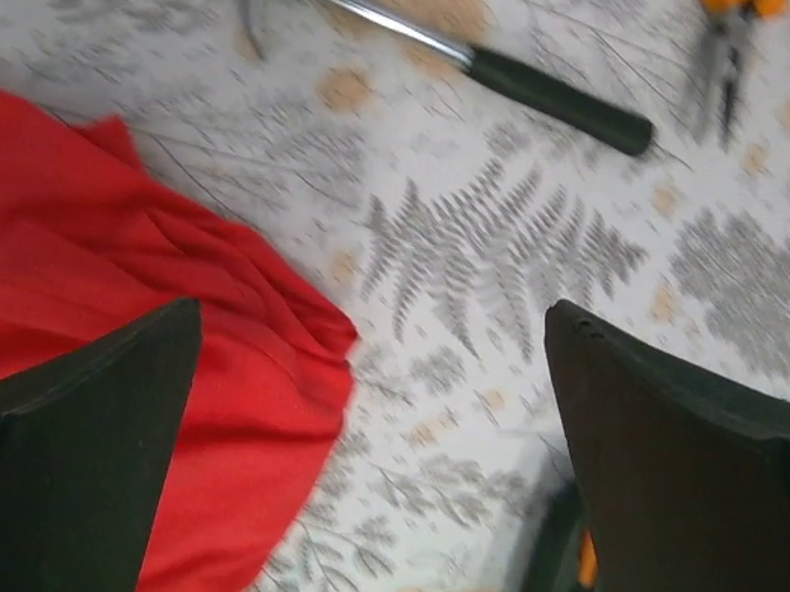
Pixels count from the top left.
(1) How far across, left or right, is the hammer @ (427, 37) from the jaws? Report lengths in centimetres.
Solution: 2.3 cm right.
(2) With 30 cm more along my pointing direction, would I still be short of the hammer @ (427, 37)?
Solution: Nope.
